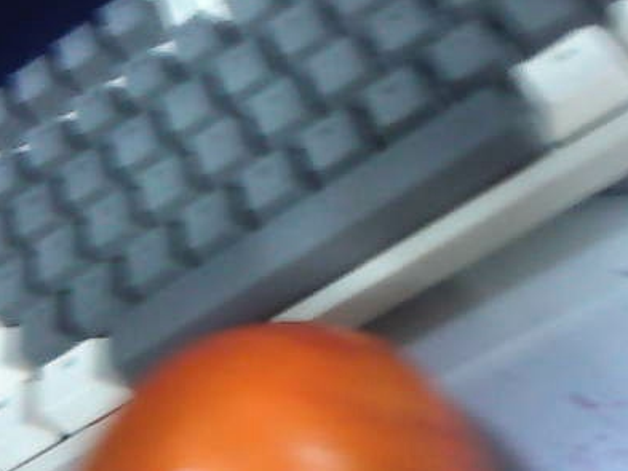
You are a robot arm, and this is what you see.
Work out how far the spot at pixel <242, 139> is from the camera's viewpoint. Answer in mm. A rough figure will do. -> 182 millimetres.
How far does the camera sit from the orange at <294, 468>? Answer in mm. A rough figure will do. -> 108 millimetres.
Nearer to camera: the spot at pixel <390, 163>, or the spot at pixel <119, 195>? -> The spot at pixel <390, 163>.
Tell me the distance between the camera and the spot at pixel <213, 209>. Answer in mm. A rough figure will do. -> 179 millimetres.
